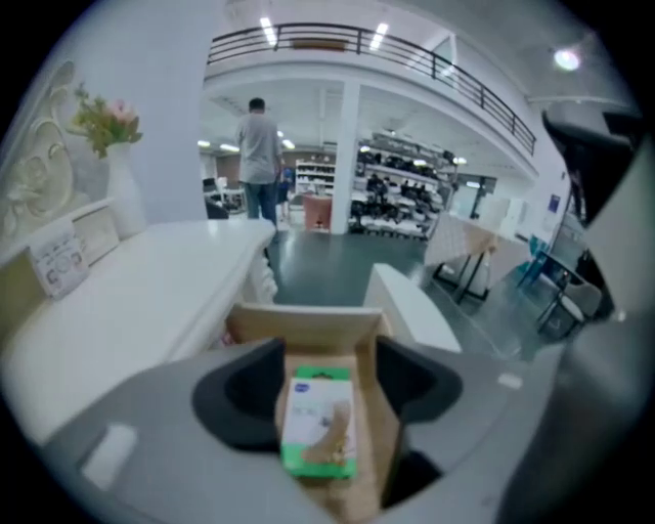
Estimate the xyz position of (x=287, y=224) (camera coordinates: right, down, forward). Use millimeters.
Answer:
(-843, -792, 3113)

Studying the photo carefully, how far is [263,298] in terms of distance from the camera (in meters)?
0.290

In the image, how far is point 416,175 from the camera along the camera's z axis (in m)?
2.191

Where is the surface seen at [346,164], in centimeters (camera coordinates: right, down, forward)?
(27.0, -141.0, 198.7)

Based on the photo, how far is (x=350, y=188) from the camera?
2.164 meters

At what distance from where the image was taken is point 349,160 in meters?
1.950

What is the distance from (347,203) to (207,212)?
1947mm

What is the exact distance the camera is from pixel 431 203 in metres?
2.374

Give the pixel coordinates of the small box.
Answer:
[320,424]

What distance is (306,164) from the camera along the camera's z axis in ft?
16.207

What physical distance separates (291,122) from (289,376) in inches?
184.90

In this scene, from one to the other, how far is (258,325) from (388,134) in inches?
109.57

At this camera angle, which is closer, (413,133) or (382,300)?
(382,300)

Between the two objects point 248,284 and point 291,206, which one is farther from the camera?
point 291,206

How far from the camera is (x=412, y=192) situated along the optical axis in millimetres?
2305

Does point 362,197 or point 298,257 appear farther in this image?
point 362,197

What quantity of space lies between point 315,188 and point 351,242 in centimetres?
403.8

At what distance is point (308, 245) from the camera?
2.035m
